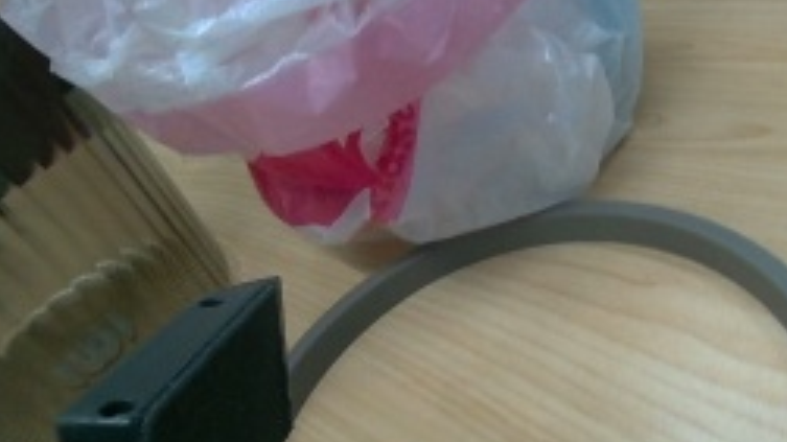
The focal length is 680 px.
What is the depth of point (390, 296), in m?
0.30
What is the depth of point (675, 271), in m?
0.25
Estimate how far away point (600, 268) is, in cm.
26.9
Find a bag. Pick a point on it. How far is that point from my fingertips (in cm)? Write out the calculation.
Where the fingertips would meet: pixel (535, 327), depth: about 11.2 cm
Bag: pixel (393, 51), depth: about 19.7 cm
Forward = object depth - fingertip depth = 19.7 - 11.2 = 8.5 cm
Right of the fingertips: about -3.4 cm
Down from the fingertips: about -7.5 cm
Total distance = sqrt(forward^2 + right^2 + down^2) = sqrt(8.5^2 + (-3.4)^2 + (-7.5)^2) = 11.8 cm
